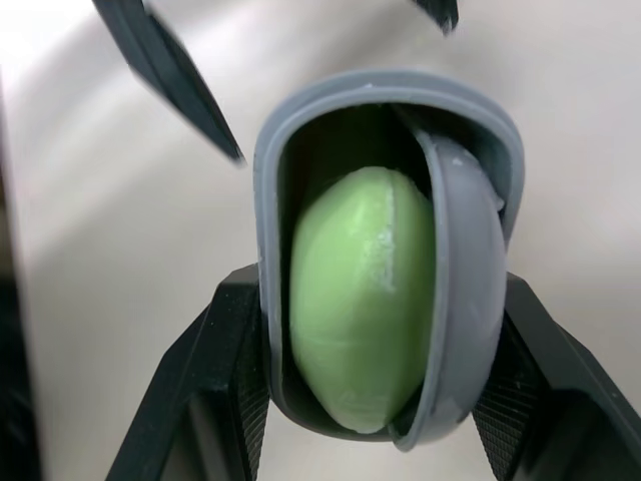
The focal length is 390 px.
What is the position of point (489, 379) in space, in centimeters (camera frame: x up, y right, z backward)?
(-2.4, 2.9, -6.8)

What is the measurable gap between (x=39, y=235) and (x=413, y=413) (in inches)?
10.26

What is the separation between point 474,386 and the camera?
60 mm

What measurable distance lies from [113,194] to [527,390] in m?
0.229

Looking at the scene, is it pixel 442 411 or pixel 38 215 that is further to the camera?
pixel 38 215

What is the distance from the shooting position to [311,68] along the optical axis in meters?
0.194

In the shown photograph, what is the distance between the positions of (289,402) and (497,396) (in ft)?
0.117

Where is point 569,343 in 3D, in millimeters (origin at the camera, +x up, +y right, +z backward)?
(-16, 39, -62)

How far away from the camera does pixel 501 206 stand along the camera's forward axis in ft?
0.206

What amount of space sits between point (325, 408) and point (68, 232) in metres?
0.225

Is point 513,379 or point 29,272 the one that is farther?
point 29,272

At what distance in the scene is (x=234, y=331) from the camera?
0.062 metres

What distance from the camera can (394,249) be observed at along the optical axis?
0.179ft

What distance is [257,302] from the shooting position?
0.223 ft

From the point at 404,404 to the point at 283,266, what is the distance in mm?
30

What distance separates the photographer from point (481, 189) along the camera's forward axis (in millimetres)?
56

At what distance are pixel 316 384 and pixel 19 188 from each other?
11.37 inches

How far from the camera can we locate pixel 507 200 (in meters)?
0.062

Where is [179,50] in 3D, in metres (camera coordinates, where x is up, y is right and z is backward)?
(0.054, -0.040, -0.110)

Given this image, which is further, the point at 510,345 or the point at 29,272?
the point at 29,272

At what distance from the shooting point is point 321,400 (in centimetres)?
6.5
